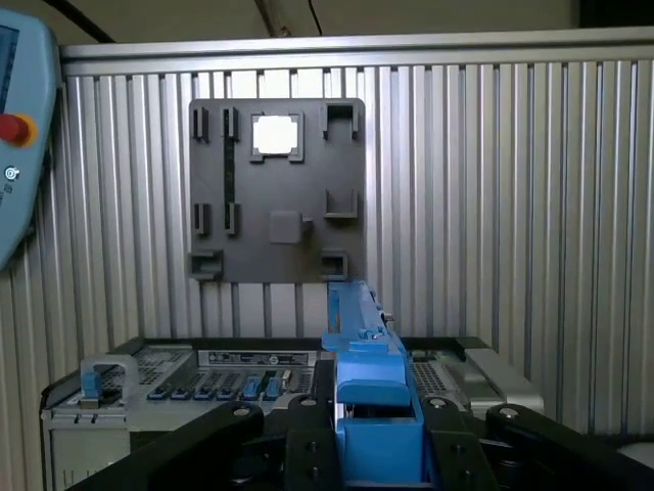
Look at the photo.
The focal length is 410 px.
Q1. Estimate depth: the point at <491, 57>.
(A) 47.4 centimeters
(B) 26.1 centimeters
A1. A

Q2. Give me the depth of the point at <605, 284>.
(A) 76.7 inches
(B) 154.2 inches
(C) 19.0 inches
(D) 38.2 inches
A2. C

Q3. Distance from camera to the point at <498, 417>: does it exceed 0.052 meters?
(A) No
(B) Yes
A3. B

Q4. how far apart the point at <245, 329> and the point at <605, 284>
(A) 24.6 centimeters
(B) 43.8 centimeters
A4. B

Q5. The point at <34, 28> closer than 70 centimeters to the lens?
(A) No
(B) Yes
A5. B

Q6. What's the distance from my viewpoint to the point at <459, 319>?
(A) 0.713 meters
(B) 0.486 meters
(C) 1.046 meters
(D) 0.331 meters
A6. B

